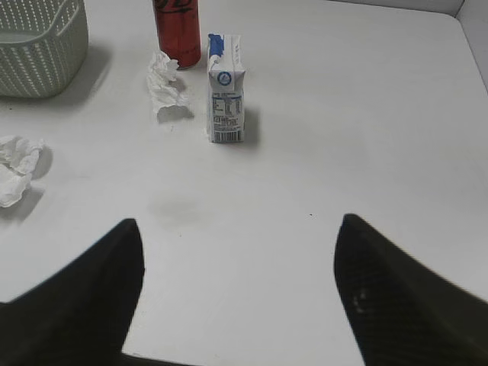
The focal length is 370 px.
<question>To put the tissue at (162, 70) at the image centre by sliding the object itself, should it move right or left?</question>
<answer>right</answer>
<question>In a selfie-style mirrored version of this photo, is the tissue on the right side?</question>
<answer>yes</answer>
<question>If the wrist turned the camera away from the basket at (58, 43), would it be turning left or right?</question>
<answer>right</answer>
